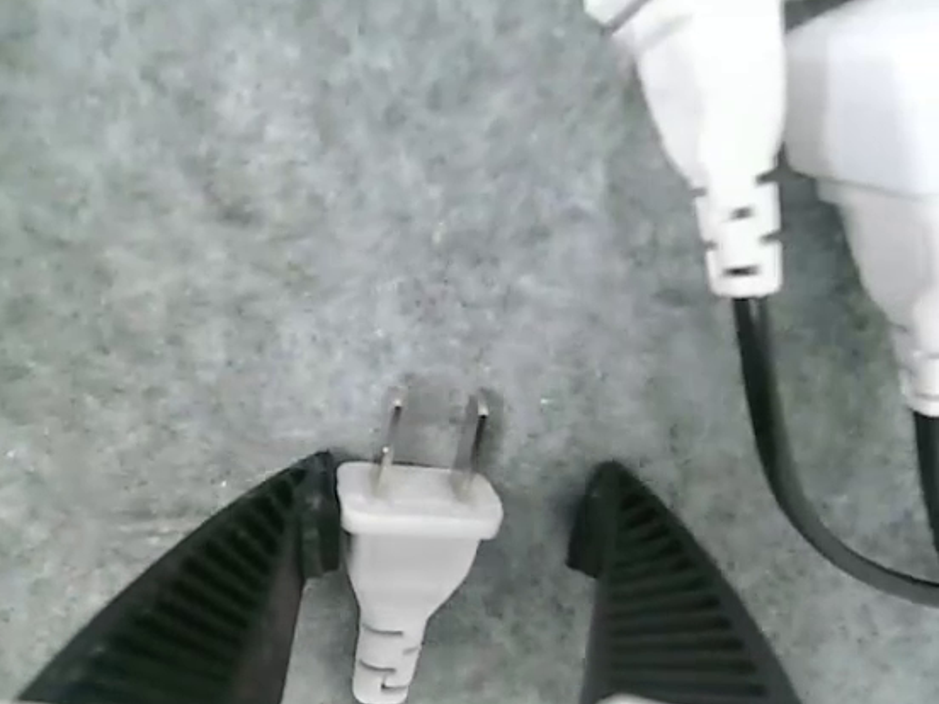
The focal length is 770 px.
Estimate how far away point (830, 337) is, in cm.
13.4
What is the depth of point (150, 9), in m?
0.118
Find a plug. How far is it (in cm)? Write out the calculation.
Pixel: (415, 521)
Opposite edges: (348, 554), (478, 543)
Span in the image = sqrt((478 - 348)**2 + (554 - 543)**2) = 130 px
Physical span ~ 2.1 cm
Distance = focal length * physical span / span in the image = 770 * 2.1 / 130 = 12.4 cm
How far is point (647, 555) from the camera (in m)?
0.105
